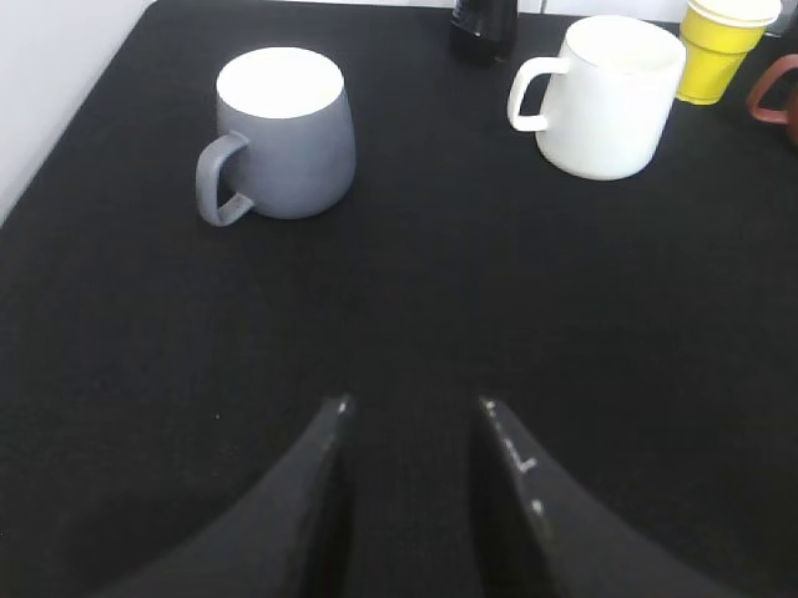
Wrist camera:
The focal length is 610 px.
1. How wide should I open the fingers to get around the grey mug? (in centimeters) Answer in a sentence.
Edge to edge, the grey mug spans 8.8 cm.
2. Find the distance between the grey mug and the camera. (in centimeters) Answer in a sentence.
From where the picture was taken, the grey mug is about 36.3 cm away.
